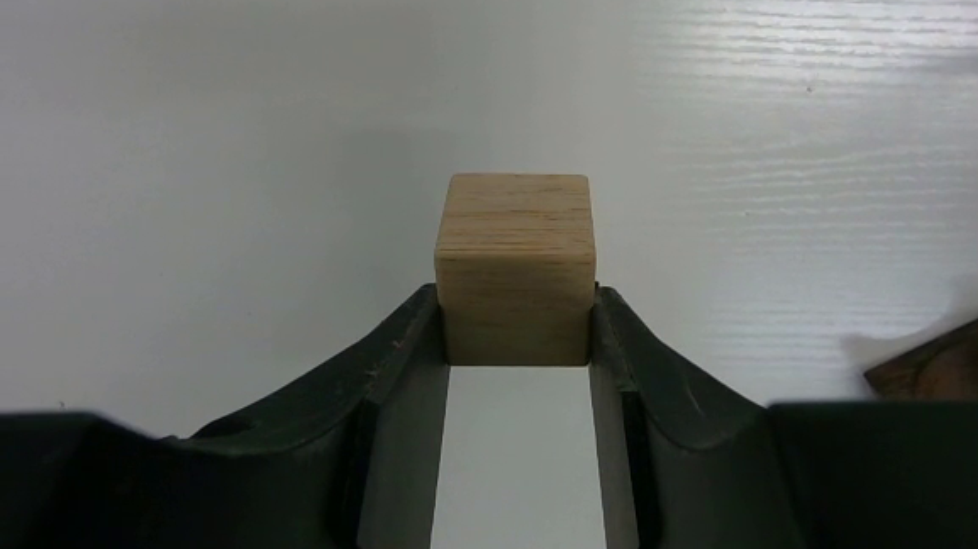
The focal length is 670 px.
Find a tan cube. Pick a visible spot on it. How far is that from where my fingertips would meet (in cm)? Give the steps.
Where the fingertips would meet: at (518, 298), depth ≈ 14.9 cm
Tan cube: at (517, 239), depth ≈ 12.8 cm
Ahead = object depth - fingertip depth = 12.8 - 14.9 = -2.1 cm
Right of the fingertips ≈ 0.1 cm
Down from the fingertips ≈ -1.4 cm
Distance = √(ahead² + right² + down²) = √((-2.1)² + 0.1² + (-1.4)²) = 2.5 cm
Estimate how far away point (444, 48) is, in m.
0.245
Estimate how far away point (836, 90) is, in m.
0.236
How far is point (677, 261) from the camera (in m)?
0.257
